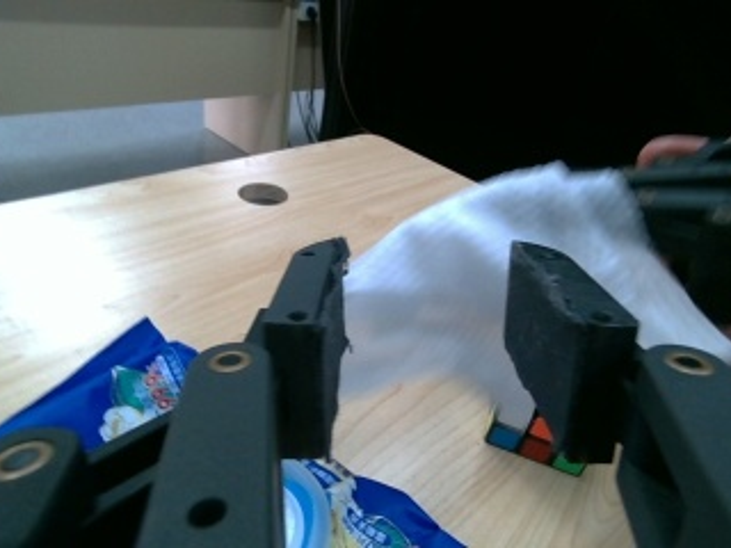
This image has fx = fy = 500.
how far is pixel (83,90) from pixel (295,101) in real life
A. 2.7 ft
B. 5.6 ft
A
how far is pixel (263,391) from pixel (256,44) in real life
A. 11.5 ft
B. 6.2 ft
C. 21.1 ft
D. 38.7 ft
B
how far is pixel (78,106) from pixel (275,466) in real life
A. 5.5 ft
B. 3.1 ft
A
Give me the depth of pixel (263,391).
0.2 ft
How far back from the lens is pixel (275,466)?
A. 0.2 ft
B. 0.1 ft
A
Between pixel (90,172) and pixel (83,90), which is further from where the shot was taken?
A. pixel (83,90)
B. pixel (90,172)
B
